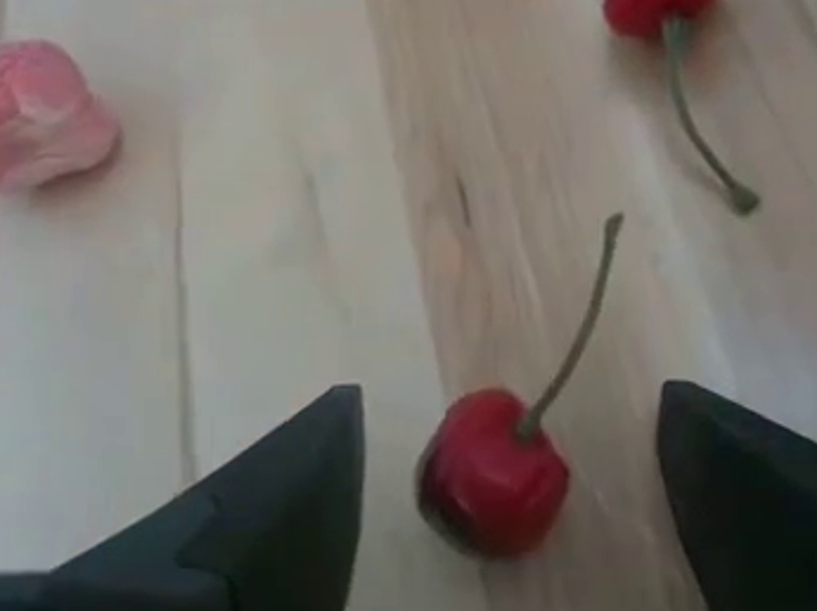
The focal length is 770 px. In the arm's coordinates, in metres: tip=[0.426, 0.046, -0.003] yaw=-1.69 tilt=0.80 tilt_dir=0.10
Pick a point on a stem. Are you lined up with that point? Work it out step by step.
Stem: at (529, 427)
Going straight down, the gripper lands at: (515, 411)
Error right in the image ≈ 0.002 m
Error up in the image ≈ -0.002 m
Image right, in the arm's axes = (cos(yaw), sin(yaw)) = (cos(-1.69), sin(-1.69)) = (-0.119, -0.993)
Image up, in the arm's axes = (-sin(yaw), cos(yaw)) = (0.993, -0.119)
Move = error right × image right + error up × image up = 0.002 × (-0.119, -0.993) + (-0.002) × (0.993, -0.119) = (-0.002, -0.002) m
Goal = tip + move = (0.426, 0.046) + (-0.002, -0.002) = (0.424, 0.044) m
Distance to move = √((-0.002)² + (-0.002)²) = 0.003 m
Lined up (within 0.02 m)? 0.003 < 0.02, so yes
